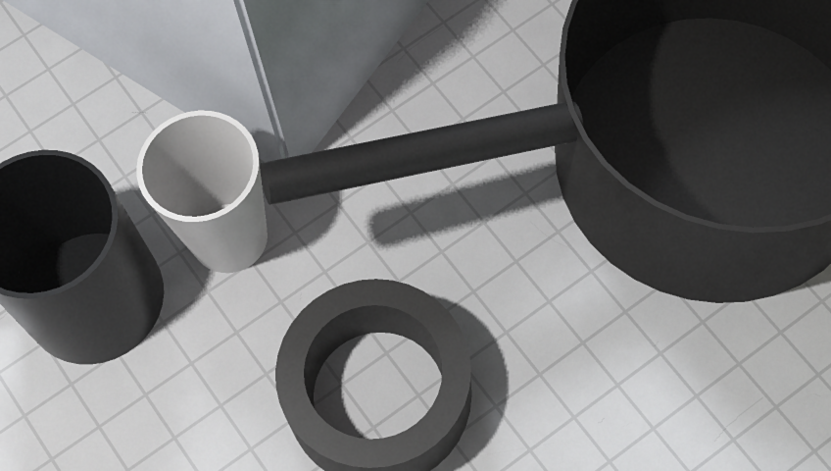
### Which is nearer in depth, the spot at (677, 153) or the spot at (316, 160)?
spot at (316, 160)

### Tell me how far it is between the spot at (318, 459) and the cup located at (205, 183). Give it in mm. Number only.
180

### The cup located at (205, 183) is how far from the camera (mm)? Number only.
823

### The spot at (677, 153) and the spot at (782, 138): distance (mm)? Number only.
65

### depth from camera for the spot at (318, 459)
Give it in mm. Number only.
764

